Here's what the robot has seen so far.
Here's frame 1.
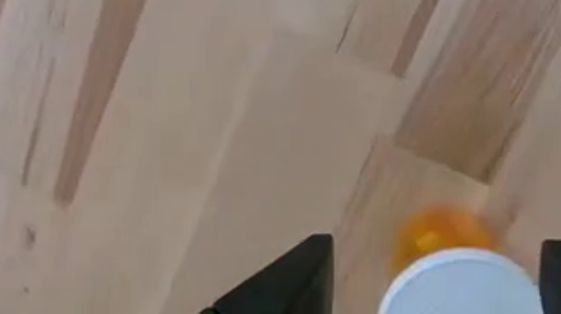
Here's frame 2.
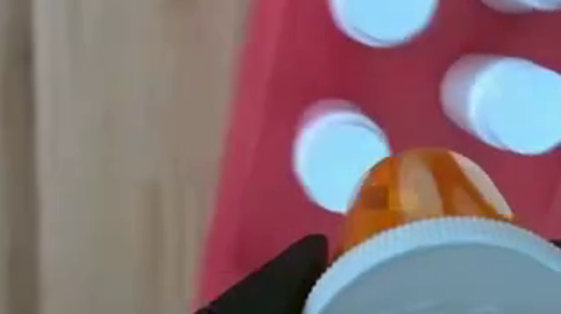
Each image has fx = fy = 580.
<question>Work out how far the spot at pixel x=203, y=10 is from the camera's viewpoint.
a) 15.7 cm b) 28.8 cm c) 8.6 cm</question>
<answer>b)</answer>
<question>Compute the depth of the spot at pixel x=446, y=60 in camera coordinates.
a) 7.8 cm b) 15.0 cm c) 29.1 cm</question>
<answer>c)</answer>
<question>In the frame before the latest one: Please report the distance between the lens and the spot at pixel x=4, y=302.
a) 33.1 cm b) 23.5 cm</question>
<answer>b)</answer>
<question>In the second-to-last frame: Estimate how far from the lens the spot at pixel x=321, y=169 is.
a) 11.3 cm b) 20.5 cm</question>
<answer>b)</answer>
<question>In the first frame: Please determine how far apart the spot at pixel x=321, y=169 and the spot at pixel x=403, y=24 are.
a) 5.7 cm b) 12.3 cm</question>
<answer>a)</answer>
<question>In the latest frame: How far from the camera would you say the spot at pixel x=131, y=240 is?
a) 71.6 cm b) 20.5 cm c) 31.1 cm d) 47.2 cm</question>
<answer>c)</answer>
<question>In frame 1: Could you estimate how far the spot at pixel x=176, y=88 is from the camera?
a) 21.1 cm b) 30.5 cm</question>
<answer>a)</answer>
